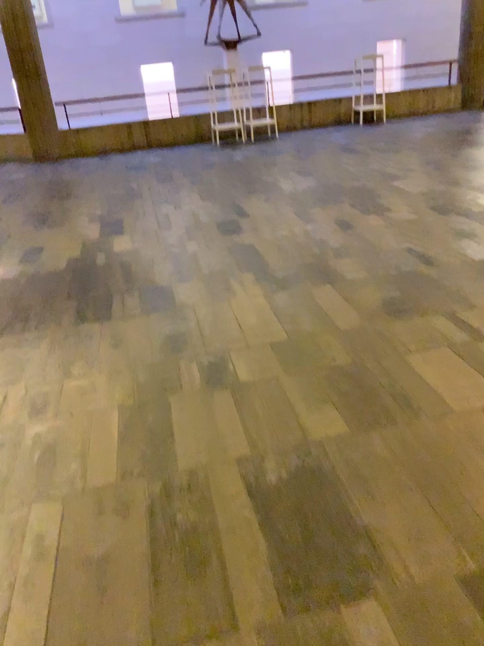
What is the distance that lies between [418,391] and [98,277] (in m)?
2.26

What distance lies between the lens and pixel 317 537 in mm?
1483

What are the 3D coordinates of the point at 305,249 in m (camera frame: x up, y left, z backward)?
(0.47, -0.45, -3.77)

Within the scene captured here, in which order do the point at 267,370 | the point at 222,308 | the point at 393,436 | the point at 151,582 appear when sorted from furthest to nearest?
the point at 222,308 > the point at 267,370 > the point at 393,436 > the point at 151,582

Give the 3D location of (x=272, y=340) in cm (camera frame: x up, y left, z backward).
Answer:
(-12, -15, -258)

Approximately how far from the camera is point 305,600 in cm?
132

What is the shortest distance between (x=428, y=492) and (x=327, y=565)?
411 mm

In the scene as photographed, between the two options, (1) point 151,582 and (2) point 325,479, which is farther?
(2) point 325,479

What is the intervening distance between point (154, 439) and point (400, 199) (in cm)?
344

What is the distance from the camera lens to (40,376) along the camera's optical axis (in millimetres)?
2434

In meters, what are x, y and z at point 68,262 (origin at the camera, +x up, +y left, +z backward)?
(0.39, 1.25, -3.86)

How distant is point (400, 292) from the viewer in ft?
9.77

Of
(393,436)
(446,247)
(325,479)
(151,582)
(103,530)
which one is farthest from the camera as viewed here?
(446,247)

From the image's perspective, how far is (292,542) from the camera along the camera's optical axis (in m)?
1.48

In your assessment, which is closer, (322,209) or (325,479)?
(325,479)

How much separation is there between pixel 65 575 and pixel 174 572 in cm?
30

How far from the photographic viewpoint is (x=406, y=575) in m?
1.34

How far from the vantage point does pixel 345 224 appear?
4.18 m

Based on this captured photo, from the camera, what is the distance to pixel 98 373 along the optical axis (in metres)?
2.42

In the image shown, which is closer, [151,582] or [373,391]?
[151,582]

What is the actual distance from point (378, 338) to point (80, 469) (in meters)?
1.43

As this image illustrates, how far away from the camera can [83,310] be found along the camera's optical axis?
121 inches

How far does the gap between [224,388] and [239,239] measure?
6.80ft
